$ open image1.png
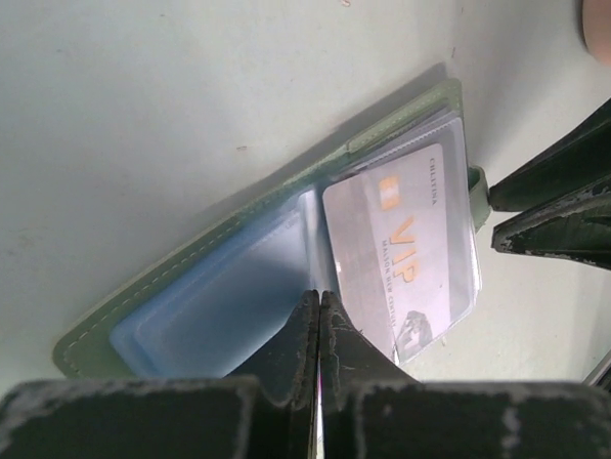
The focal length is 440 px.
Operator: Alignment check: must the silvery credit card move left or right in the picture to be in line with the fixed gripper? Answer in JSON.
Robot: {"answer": "left"}
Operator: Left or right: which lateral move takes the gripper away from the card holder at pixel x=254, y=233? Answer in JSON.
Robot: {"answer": "right"}
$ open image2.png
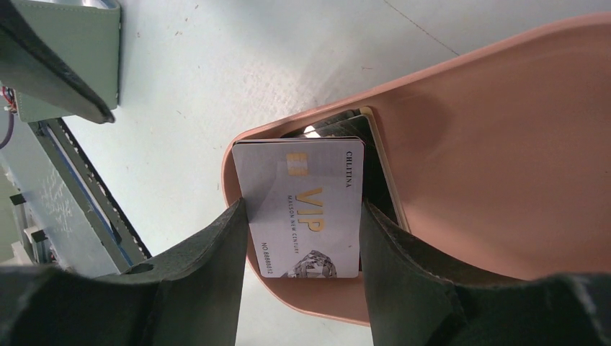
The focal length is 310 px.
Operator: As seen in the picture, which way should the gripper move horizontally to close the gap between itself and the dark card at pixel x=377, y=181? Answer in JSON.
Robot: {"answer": "right"}
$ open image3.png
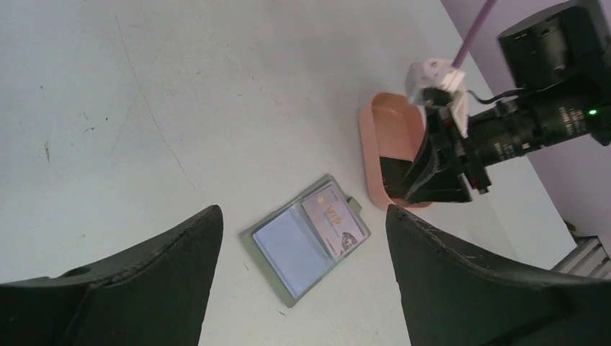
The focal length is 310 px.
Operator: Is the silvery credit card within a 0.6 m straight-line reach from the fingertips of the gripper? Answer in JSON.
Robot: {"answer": true}
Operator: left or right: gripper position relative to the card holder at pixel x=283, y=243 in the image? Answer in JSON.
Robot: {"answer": "right"}
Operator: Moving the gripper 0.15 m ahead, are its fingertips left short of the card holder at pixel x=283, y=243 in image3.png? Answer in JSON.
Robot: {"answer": false}
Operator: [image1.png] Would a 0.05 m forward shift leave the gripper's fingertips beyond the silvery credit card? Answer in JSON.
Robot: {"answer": true}
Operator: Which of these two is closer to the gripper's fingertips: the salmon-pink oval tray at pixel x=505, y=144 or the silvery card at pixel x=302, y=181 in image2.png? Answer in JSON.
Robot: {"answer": "silvery card"}
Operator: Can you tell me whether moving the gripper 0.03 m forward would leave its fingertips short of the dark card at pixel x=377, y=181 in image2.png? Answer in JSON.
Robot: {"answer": false}
